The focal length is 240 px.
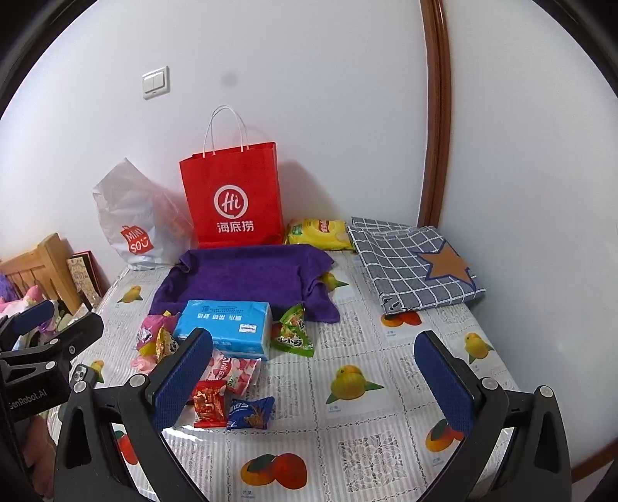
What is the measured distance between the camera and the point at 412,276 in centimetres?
48.7

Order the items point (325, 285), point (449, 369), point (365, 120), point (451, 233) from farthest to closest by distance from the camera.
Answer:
point (451, 233), point (365, 120), point (325, 285), point (449, 369)

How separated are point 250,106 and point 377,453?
0.744 m

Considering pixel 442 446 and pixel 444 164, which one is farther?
pixel 444 164

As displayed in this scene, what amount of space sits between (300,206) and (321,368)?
466 millimetres

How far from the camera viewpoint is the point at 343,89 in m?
0.501

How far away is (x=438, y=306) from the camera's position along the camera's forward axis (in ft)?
1.396

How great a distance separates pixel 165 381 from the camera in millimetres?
65

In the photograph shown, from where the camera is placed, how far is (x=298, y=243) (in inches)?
23.00

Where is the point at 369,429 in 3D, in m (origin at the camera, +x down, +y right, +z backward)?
(0.220, 0.073, -0.250)

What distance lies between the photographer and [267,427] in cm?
25.3

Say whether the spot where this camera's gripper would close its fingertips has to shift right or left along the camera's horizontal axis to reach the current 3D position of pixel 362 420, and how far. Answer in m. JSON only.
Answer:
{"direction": "right", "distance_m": 0.063}

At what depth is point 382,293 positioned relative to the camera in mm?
435

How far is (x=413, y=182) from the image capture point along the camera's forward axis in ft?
2.180

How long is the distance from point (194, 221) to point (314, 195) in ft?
1.098

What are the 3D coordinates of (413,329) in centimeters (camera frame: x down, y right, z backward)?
(12.1, 17.9, -39.1)

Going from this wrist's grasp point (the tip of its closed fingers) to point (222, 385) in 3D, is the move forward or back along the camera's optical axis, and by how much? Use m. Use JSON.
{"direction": "forward", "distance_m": 0.147}

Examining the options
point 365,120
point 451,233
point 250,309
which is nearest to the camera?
point 250,309

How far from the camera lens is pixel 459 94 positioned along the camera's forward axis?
428mm

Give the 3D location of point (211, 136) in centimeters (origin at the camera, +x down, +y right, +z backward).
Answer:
(-33.6, -27.4, -52.7)

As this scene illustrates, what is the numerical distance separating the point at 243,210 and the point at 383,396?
471 mm

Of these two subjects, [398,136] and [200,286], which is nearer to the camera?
[200,286]

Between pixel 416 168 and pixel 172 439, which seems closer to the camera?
pixel 172 439

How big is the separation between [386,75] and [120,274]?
95.7 centimetres

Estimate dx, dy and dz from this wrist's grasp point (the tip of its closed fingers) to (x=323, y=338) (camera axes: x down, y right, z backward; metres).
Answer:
(0.091, 0.016, -0.260)

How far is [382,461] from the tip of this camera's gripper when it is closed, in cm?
24.1

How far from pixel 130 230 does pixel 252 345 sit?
45.7 centimetres
